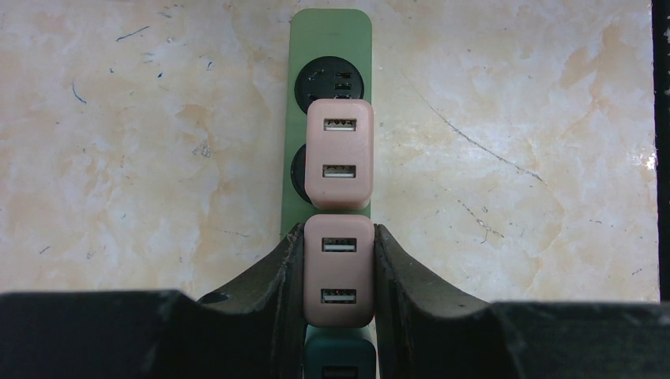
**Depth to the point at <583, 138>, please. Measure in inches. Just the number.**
7.8

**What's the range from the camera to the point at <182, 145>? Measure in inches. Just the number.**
8.5

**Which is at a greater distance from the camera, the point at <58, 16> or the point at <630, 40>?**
point at <58, 16>

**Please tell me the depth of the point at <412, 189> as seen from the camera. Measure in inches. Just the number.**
7.9

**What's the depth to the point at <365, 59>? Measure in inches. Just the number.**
7.3

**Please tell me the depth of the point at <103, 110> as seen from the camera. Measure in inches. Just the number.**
8.8

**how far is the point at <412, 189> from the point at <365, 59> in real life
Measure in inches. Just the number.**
3.1

